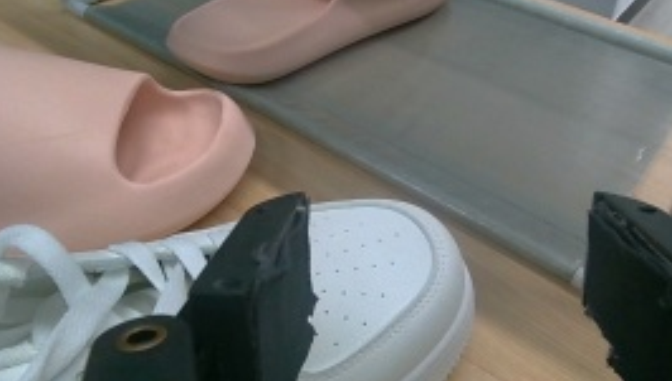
What's the camera's distance to the surface at [486, 8]?
Maybe 47.0 cm.

What's the camera's distance to the surface at [365, 137]?
Maybe 34.6 cm.

What's the camera's distance to the surface at [405, 263]?
Maybe 20.5 cm.

What's the camera's distance to the surface at [430, 182]?
Maybe 31.4 cm.

What's the camera's distance to the surface at [650, 13]?
Maybe 180.7 cm.

What's the camera's distance to the surface at [26, 13]?
Maybe 48.2 cm.

